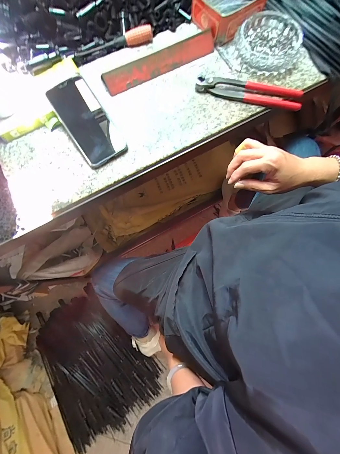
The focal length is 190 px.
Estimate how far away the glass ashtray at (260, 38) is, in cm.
36.7
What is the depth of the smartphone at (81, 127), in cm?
33.3
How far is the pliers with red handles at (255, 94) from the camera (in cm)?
35.8
